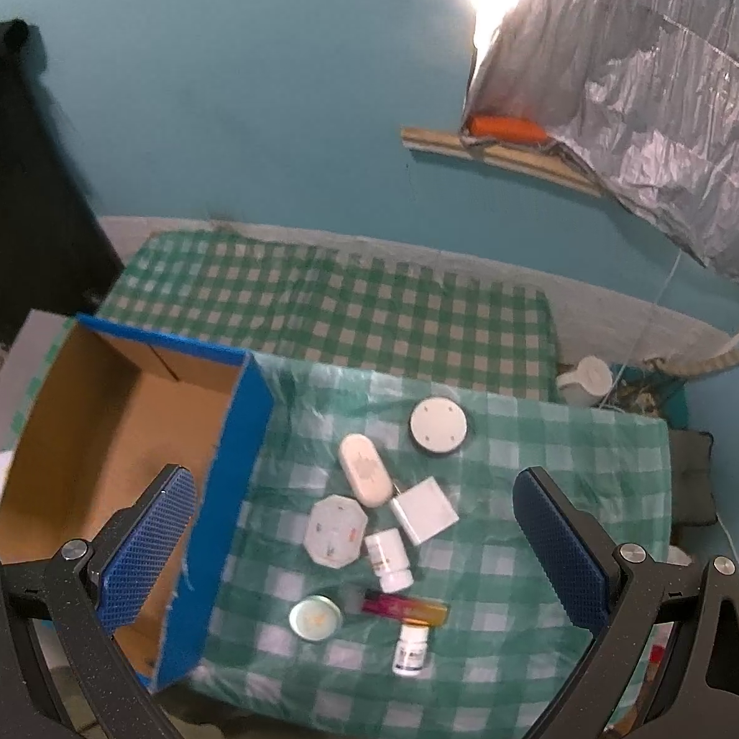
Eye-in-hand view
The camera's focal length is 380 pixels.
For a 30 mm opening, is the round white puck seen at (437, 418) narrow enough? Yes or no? No
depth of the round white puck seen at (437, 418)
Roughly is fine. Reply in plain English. Measured from the camera, the round white puck seen at (437, 418) is 0.37 m away.
